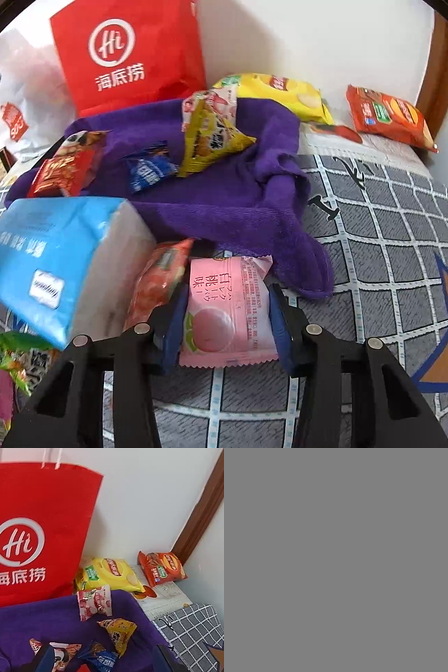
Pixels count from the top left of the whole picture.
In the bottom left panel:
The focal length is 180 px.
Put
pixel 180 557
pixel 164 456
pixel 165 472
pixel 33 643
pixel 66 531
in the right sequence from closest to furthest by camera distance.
pixel 33 643 → pixel 66 531 → pixel 164 456 → pixel 165 472 → pixel 180 557

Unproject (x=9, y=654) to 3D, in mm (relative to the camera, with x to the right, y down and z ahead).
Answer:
(-172, 148, 228)

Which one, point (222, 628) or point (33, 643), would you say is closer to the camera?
point (33, 643)

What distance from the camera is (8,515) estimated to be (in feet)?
0.69

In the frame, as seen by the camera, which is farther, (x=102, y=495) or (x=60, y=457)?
(x=102, y=495)

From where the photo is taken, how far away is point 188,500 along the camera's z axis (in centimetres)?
55.2

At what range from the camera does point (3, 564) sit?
246 millimetres

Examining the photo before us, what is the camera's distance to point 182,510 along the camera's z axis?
1.876 feet

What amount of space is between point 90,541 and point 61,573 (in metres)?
0.17

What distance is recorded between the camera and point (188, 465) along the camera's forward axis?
0.45m

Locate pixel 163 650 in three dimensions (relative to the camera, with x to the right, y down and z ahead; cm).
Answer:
(3.2, 5.3, 9.3)

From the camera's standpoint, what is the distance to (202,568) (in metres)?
0.63

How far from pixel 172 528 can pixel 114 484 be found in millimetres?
308

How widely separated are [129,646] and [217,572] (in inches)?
18.03

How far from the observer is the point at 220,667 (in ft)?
1.07

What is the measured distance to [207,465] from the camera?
47.5 centimetres

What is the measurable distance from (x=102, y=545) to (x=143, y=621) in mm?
234
